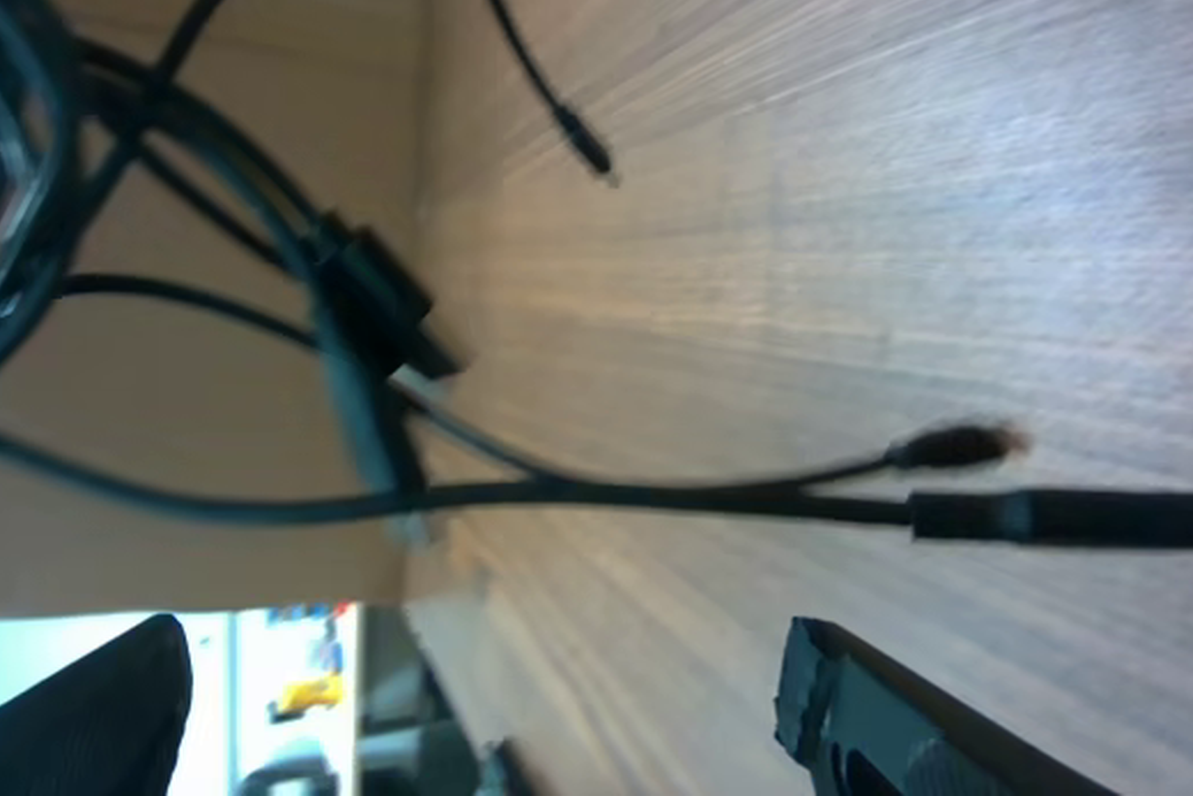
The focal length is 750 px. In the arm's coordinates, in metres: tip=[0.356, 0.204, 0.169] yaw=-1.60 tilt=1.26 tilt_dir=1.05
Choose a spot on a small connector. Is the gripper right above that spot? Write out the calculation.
Small connector: at (959, 447)
Where the gripper would land: right of the image
Error right in the image: about -0.076 m
Error up in the image: about 0.020 m
Image right, in the arm's axes = (cos(yaw), sin(yaw)) = (cos(-1.60), sin(-1.60)) = (-0.029, -1.000)
Image up, in the arm's axes = (-sin(yaw), cos(yaw)) = (1.000, -0.029)
Move = error right * image right + error up * image up = -0.076 * (-0.029, -1.000) + 0.020 * (1.000, -0.029) = (0.022, 0.075) m
Target = tip + move = (0.356, 0.204) + (0.022, 0.075) = (0.378, 0.279) m
Length of the move = sqrt(0.022^2 + 0.075^2) = 0.078 m
Lined up (within 0.02 m)? 0.078 >= 0.02, so no
